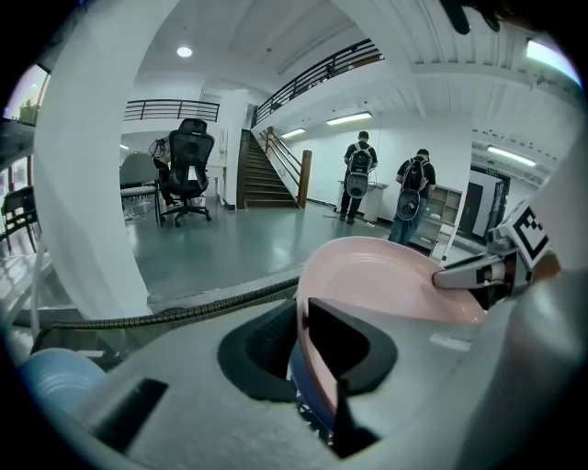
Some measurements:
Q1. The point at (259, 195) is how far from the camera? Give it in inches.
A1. About 105.4 in

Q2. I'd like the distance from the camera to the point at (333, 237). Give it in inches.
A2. About 60.2 in

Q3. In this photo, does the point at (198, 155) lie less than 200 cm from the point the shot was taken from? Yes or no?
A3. Yes

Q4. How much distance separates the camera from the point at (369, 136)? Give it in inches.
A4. About 104.2 in

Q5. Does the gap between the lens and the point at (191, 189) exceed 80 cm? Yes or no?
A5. Yes

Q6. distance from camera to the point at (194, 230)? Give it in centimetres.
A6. About 121.1 cm

